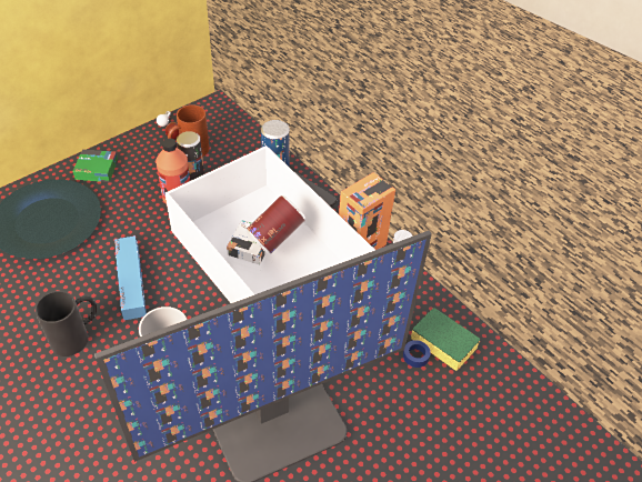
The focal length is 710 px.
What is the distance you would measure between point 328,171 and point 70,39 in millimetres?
1454

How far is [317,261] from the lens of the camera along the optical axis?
5.064ft

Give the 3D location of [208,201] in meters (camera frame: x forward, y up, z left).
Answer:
(1.596, 0.089, 0.253)

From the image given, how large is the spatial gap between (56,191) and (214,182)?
394 millimetres

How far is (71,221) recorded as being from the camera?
5.219ft

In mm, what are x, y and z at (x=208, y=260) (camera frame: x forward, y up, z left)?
(1460, -40, 232)

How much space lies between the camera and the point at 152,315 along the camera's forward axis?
1.33 metres

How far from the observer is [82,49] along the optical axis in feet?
5.39

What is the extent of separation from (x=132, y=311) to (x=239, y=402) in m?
0.37

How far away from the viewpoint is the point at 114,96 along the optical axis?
178.3 centimetres

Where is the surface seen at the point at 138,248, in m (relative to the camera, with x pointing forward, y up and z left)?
(1.546, -0.016, 0.401)

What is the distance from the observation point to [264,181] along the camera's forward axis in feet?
5.51

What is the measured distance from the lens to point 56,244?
5.041ft

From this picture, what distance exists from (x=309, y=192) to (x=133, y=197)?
43.2 cm

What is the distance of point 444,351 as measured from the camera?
1.37 m

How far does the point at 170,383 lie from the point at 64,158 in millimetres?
980

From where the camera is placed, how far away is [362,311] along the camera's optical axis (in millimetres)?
1140
